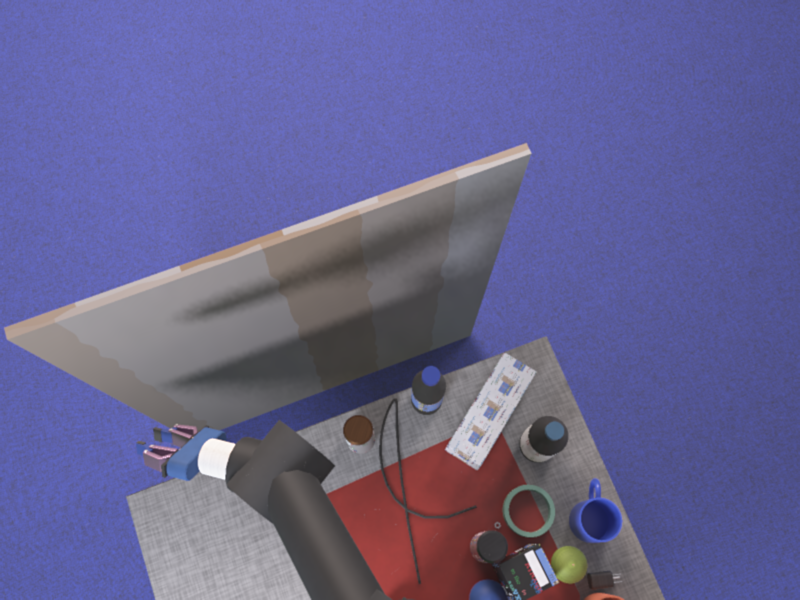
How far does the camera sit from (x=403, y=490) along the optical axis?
1548 millimetres

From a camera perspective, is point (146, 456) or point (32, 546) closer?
point (146, 456)

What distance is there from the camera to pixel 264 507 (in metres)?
1.177

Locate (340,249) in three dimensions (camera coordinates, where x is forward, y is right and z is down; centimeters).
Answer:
(144.8, -10.3, -8.7)

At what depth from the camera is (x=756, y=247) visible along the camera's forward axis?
2597 mm

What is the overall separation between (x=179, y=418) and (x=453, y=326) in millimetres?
766

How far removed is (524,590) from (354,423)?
0.396 m

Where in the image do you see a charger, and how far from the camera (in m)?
(601,579), 1.479 m

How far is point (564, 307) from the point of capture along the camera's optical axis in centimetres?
254.0

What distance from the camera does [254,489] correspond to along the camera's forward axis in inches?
46.49

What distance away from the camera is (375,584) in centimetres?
105.2

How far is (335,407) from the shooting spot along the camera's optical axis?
2450 millimetres

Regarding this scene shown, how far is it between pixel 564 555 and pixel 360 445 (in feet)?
1.335

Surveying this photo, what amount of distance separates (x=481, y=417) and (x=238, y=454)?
488 mm

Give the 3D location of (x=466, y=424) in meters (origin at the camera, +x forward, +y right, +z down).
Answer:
(1.522, 0.121, 0.226)

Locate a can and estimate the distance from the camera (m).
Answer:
[359, 434], 1.449 m

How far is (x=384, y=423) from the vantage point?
1584 millimetres

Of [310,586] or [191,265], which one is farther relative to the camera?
[191,265]

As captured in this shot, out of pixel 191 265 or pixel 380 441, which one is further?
pixel 380 441
